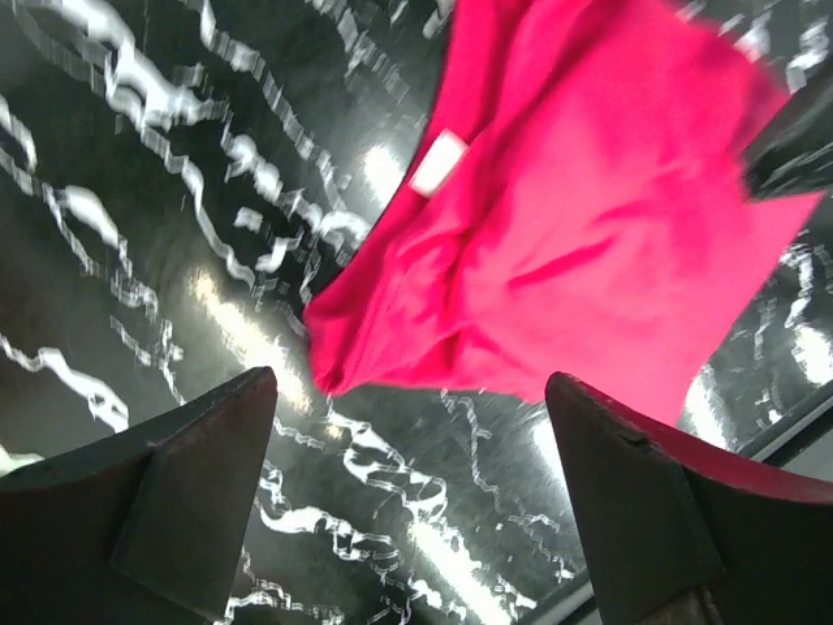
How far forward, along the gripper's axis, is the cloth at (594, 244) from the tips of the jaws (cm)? approximately 11.1 centimeters
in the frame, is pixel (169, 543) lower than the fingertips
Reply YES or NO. YES
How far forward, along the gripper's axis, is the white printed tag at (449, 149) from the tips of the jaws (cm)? approximately 12.9 centimeters
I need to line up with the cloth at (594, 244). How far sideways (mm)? right: 89 millimeters
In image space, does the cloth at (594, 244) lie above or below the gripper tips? above
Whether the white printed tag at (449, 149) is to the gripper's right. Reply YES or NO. YES
